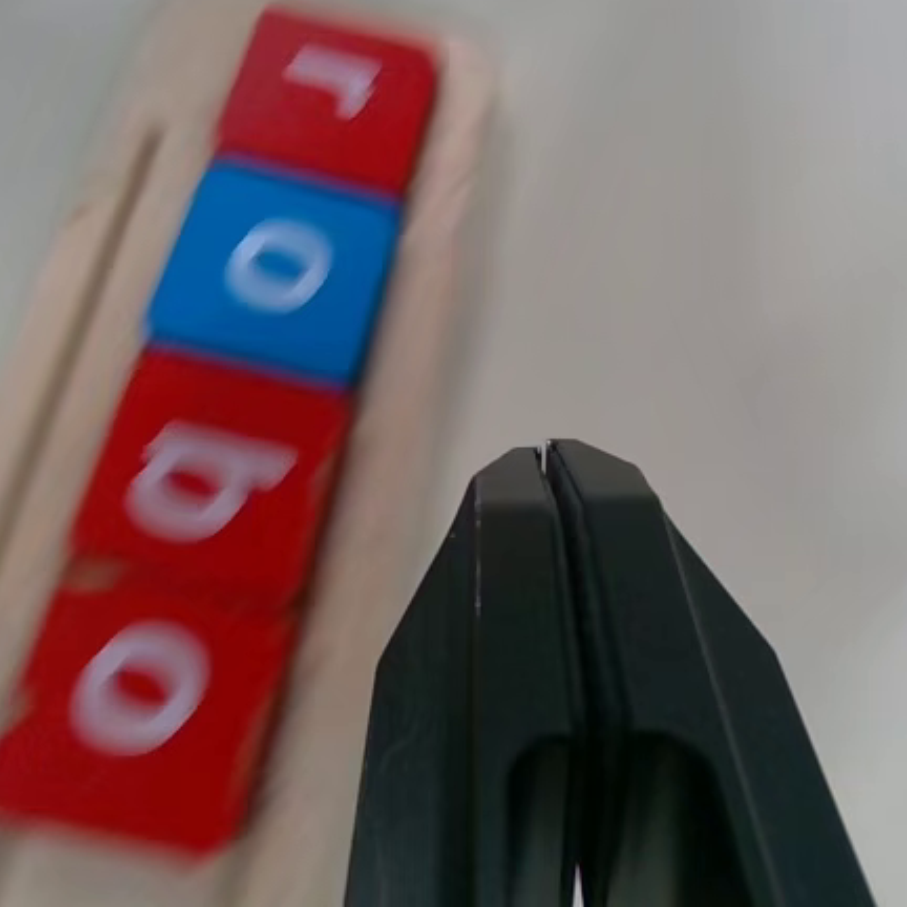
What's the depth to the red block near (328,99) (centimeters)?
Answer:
13.8
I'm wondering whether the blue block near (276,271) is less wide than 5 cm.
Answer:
yes
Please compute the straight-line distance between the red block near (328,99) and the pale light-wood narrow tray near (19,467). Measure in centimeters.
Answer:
7.5
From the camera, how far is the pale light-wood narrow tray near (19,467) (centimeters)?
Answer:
11.6
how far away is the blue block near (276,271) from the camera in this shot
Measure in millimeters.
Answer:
127
